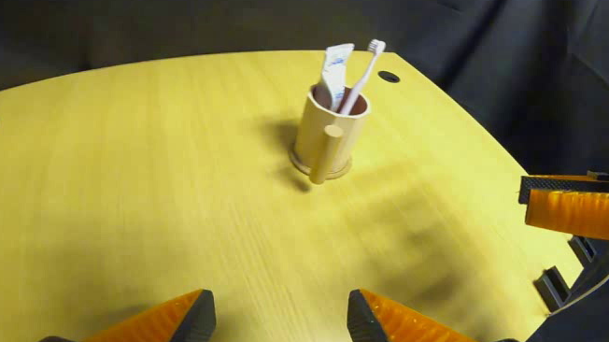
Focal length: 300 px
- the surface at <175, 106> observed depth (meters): 0.43
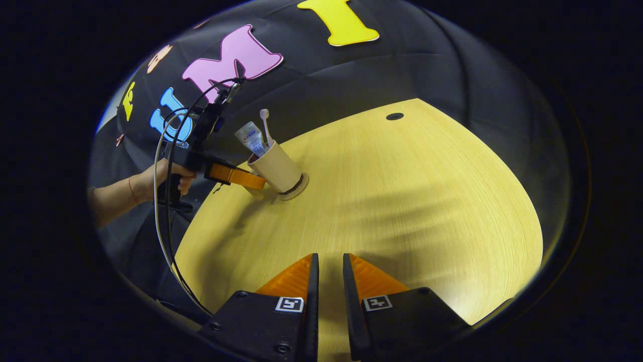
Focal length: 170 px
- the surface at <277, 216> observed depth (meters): 0.33
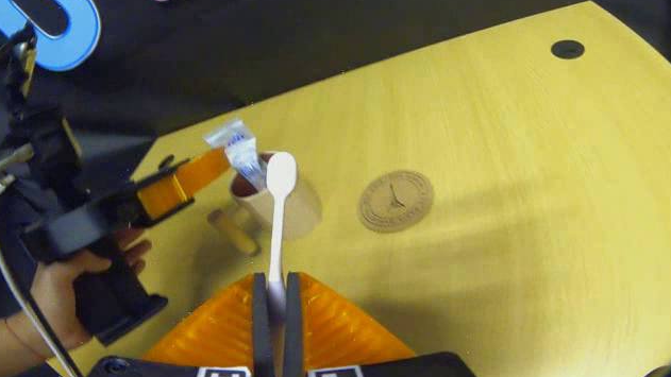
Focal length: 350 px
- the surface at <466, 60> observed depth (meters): 0.50
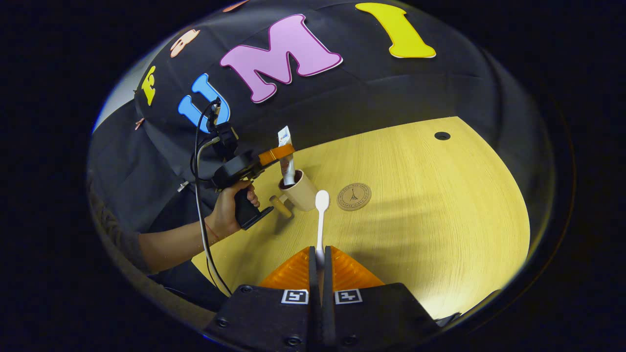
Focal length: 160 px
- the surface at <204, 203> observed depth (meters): 1.08
